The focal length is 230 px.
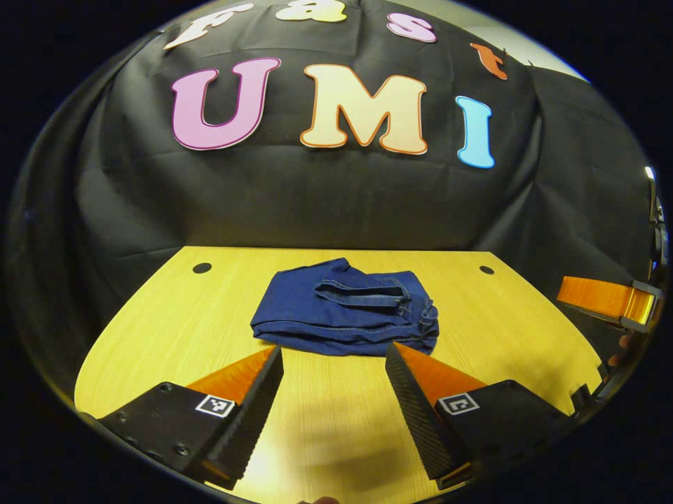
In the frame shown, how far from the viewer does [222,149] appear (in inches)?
18.31

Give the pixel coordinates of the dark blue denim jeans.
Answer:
(344, 311)

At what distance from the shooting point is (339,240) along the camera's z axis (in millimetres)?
654

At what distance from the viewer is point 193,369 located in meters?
0.25

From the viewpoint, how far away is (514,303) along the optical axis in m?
0.43

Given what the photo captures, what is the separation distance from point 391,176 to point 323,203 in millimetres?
201

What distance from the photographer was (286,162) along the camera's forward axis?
0.51m

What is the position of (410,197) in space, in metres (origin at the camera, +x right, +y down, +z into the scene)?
(0.209, -0.177, 0.593)

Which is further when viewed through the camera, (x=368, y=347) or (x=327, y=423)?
(x=368, y=347)

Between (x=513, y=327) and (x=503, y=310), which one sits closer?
(x=513, y=327)

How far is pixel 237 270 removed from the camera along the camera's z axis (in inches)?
21.00

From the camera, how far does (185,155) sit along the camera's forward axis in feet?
1.49

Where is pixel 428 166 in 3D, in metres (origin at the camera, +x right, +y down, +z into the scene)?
(0.256, -0.272, 0.546)

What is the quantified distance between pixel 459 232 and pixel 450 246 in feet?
0.20

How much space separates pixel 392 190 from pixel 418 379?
1.849 ft

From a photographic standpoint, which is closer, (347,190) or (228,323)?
(228,323)

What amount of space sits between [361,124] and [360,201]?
23.3 centimetres

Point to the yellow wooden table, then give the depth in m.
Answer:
(503,328), 0.359 m

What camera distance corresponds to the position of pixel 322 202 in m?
0.58
